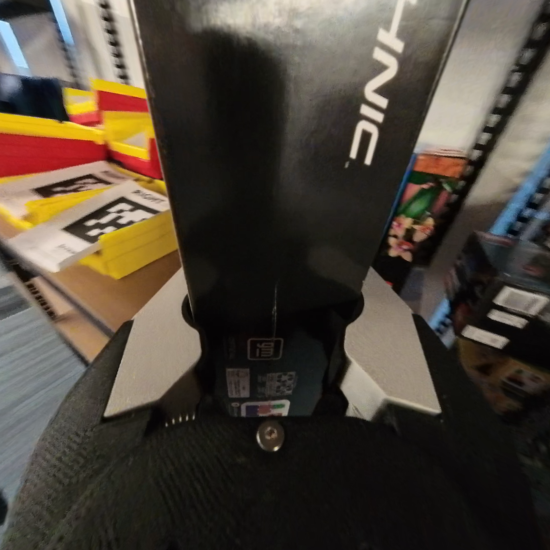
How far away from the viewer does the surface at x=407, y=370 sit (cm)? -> 6.8 centimeters
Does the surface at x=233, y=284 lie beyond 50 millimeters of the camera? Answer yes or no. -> yes
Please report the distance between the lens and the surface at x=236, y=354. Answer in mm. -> 97 millimeters
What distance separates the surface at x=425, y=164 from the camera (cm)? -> 35.5 centimeters
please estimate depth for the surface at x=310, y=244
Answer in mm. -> 73 millimeters
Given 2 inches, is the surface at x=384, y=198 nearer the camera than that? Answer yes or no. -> no
